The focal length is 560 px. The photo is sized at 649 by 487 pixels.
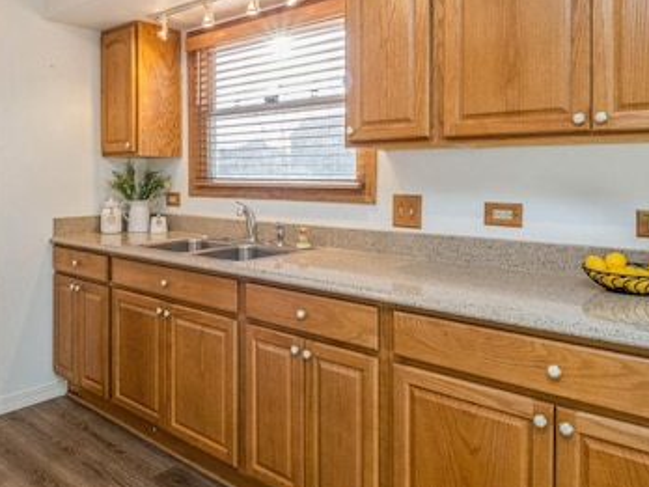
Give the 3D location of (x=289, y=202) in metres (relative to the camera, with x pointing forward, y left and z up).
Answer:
(2.84, 0.18, 0.22)

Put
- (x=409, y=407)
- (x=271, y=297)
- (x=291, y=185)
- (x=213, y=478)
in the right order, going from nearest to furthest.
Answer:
(x=409, y=407) < (x=271, y=297) < (x=213, y=478) < (x=291, y=185)

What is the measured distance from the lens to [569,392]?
1.41 meters

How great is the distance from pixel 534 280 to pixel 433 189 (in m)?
0.60

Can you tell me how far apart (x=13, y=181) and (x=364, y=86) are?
2.08 meters

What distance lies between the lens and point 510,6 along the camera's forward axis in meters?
1.73

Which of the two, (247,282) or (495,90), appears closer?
(495,90)

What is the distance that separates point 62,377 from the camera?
322 centimetres

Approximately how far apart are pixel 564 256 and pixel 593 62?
0.68 metres

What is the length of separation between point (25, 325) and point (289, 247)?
1625 millimetres

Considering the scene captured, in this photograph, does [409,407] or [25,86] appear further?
[25,86]

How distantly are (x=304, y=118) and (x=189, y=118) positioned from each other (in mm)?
871

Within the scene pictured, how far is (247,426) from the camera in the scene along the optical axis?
2.16 m

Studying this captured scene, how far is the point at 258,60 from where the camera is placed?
2963mm

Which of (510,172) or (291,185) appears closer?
(510,172)

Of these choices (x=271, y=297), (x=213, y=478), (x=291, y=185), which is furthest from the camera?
(x=291, y=185)

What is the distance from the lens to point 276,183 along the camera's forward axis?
115 inches

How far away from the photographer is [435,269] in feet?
6.87

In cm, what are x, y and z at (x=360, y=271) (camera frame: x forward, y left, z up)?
(205, -13, -10)

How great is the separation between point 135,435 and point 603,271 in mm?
2237

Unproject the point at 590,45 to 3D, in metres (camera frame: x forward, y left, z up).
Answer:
(1.62, -0.76, 0.57)

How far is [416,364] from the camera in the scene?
1688mm

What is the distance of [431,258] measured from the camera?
7.54 ft
